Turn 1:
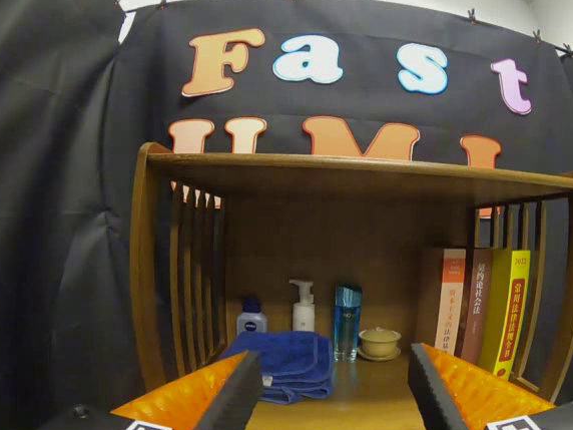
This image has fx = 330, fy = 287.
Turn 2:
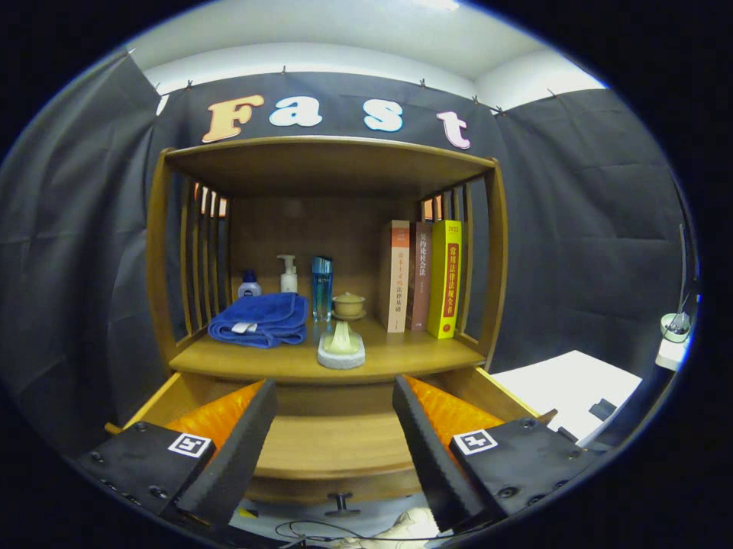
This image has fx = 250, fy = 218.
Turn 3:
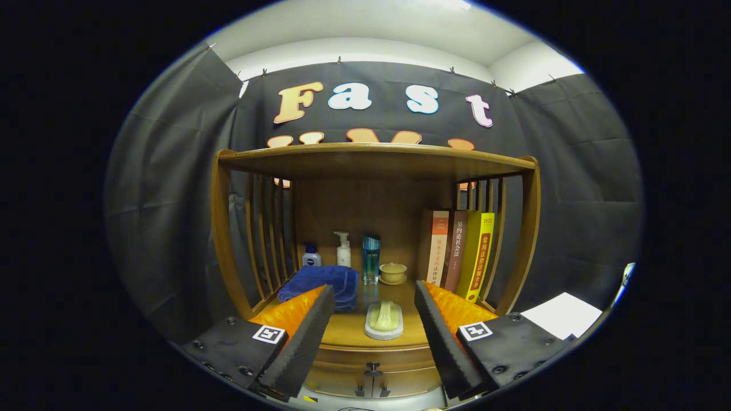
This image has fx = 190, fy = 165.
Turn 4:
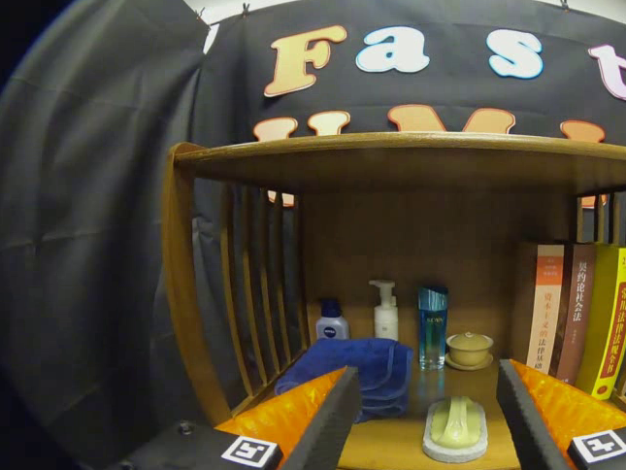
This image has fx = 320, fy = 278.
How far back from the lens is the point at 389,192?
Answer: 0.591 meters
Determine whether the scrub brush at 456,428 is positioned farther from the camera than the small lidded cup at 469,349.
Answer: Nope
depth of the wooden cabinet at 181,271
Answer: 0.329 meters
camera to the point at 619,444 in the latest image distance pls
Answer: 0.033 meters
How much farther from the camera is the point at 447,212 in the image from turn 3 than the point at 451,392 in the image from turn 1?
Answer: 0.340 meters
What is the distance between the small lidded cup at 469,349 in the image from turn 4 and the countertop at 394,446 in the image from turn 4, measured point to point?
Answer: 0.247 meters
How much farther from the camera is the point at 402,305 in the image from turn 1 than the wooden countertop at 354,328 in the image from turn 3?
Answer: 0.333 meters
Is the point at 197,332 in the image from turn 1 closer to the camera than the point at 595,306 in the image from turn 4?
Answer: Nope
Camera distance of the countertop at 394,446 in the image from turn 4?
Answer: 0.305 meters
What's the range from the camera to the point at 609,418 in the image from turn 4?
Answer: 0.051 meters
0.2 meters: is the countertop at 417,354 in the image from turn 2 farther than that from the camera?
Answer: Yep
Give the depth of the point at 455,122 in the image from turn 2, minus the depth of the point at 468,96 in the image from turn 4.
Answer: 0.277 meters
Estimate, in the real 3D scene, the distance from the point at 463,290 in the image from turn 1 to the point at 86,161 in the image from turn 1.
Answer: 1.124 meters
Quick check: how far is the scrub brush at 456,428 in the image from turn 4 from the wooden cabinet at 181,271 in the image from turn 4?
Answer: 0.363 meters
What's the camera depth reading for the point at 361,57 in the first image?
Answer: 0.970 meters
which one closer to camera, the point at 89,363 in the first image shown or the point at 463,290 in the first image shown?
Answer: The point at 463,290 in the first image shown
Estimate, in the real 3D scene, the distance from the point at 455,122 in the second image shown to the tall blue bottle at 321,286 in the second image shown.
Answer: 1.195 meters
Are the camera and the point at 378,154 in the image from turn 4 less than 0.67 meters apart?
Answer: Yep
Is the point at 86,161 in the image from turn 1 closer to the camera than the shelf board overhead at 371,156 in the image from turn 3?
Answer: Nope
